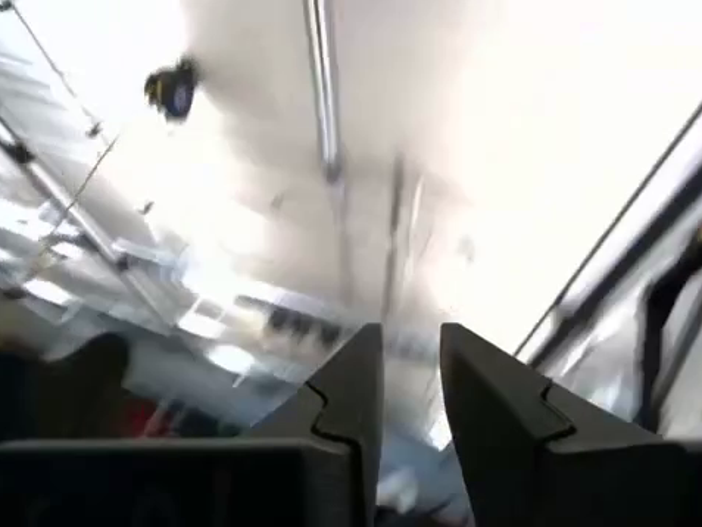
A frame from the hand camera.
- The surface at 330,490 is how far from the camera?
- 4.5 cm
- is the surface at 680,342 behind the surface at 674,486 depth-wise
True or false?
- true
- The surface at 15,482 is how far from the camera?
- 3.7 cm
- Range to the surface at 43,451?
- 3.6 cm
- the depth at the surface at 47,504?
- 3.7 cm
